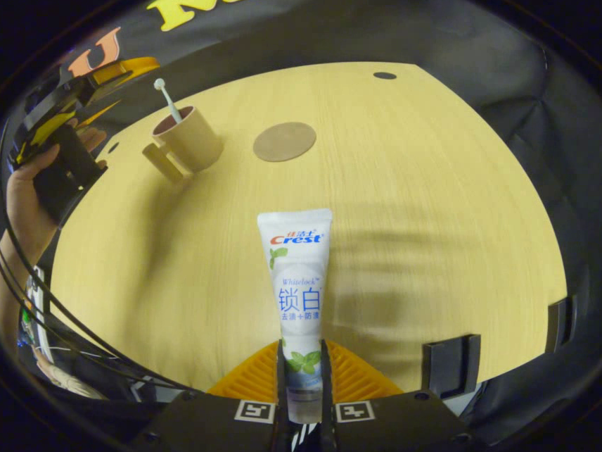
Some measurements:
Q1. Is the coaster farther from the camera than the surface at x=453, y=322, or is it the other way around? Answer in a sentence.
A1. Between the coaster and the surface at x=453, y=322, the more distant from the lens is the coaster.

Q2. wooden desktop visible? Yes or no?
A2. Yes.

Q3. please estimate depth for the cup
In m, please. Tell me briefly.
A3. Measured from the camera, the cup is 0.276 meters away.

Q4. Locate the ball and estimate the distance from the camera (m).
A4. I don't see a ball.

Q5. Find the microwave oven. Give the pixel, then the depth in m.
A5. I don't see any microwave oven in this image.

